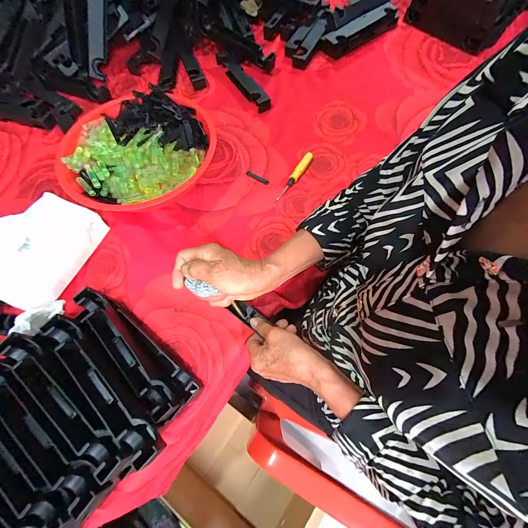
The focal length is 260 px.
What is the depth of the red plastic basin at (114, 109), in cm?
45.5
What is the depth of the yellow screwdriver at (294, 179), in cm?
47.6
